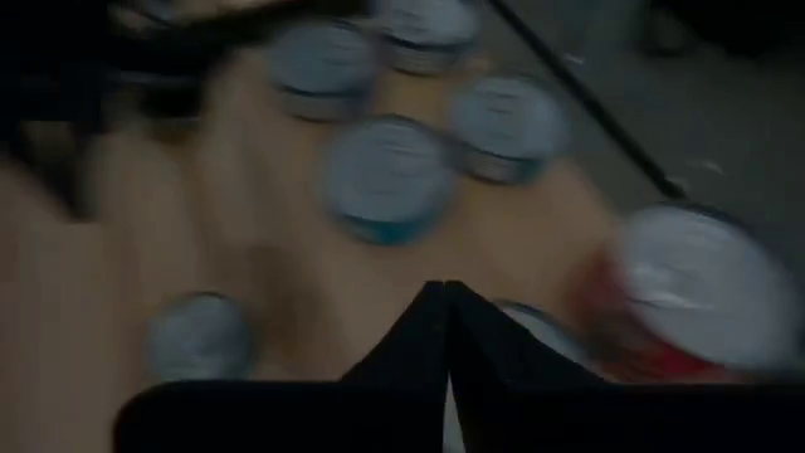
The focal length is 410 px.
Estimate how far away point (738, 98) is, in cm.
165.1
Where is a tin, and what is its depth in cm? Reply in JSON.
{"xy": [322, 62], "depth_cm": 30.7}
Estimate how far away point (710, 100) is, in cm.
164.7
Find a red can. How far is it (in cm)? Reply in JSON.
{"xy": [688, 303], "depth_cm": 18.6}
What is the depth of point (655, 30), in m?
1.870
